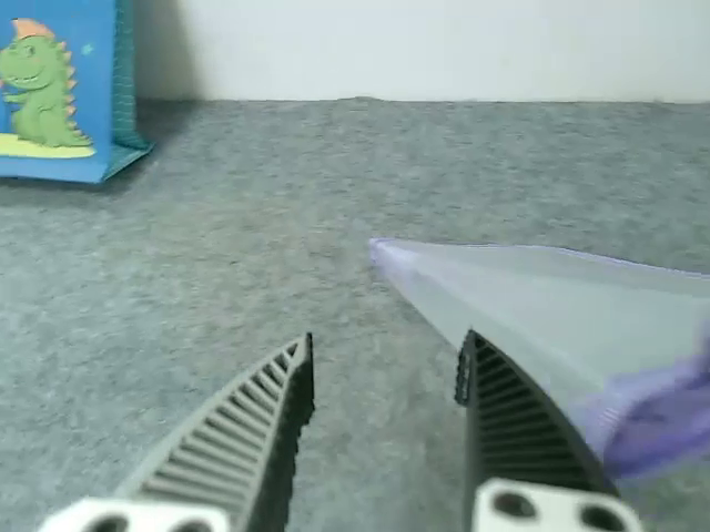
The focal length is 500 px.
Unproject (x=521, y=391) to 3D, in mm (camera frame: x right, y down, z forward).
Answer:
(35, 26, 104)

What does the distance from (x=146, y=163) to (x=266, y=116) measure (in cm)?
12.4

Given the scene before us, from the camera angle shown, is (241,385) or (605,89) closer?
(241,385)

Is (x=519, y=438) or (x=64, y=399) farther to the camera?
(x=64, y=399)

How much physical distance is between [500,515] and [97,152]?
452 millimetres

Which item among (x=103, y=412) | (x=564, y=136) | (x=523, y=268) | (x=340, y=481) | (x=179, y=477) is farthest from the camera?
(x=564, y=136)

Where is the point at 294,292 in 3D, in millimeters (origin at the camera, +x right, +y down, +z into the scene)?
(-40, 17, 344)

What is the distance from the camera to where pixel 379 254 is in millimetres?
360

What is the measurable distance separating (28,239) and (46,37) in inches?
6.71

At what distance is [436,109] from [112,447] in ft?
1.29

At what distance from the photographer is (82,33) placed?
0.41 meters

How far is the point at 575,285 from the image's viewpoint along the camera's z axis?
0.31 meters

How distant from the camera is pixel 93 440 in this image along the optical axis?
28.3 centimetres

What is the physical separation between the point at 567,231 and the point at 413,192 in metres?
0.12

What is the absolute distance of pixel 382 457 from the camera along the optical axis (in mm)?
263

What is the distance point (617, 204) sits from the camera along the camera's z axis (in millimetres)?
377

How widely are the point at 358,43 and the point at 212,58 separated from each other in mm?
151

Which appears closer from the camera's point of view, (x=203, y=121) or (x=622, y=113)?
(x=622, y=113)

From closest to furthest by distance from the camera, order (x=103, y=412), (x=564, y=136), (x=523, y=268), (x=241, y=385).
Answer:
1. (x=241, y=385)
2. (x=103, y=412)
3. (x=523, y=268)
4. (x=564, y=136)

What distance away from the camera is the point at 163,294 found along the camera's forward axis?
13.86 inches

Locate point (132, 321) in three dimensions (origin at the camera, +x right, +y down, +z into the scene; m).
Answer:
(-0.148, 0.037, 0.338)

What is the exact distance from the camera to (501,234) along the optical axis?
0.36 meters

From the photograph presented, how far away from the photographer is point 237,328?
1.071 feet
